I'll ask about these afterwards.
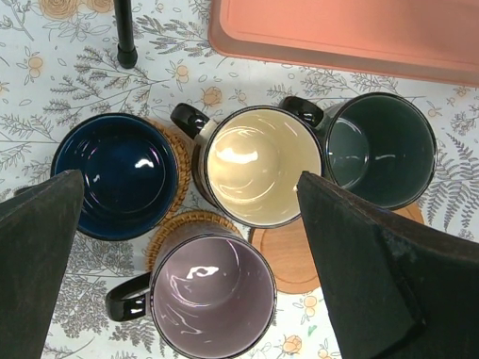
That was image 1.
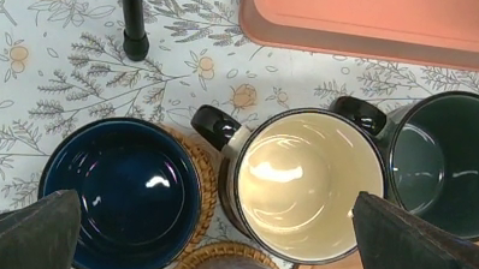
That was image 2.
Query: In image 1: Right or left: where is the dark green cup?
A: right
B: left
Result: A
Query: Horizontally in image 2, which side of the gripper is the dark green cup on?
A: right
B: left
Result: A
